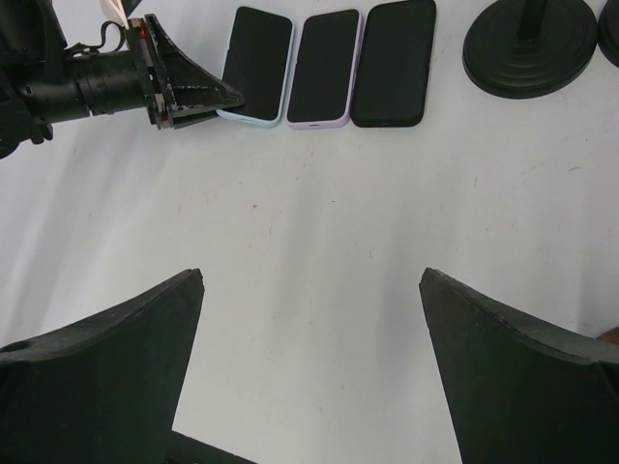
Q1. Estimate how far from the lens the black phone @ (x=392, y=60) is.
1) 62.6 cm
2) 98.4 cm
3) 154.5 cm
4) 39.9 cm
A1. 4) 39.9 cm

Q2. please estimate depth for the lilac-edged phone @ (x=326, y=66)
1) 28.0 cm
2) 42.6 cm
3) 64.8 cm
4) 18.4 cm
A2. 2) 42.6 cm

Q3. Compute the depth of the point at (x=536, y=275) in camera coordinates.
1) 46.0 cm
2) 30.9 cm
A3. 2) 30.9 cm

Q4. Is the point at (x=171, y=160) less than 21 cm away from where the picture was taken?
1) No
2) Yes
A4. 1) No

